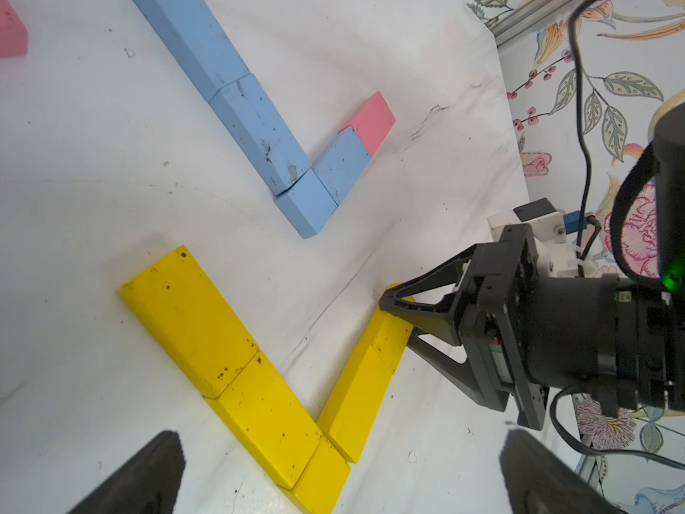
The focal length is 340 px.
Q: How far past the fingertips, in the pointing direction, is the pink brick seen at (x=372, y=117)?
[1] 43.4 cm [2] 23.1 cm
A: 2
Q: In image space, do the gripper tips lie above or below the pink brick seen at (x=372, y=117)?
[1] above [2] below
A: 2
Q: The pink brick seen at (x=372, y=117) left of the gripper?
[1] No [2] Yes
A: 1
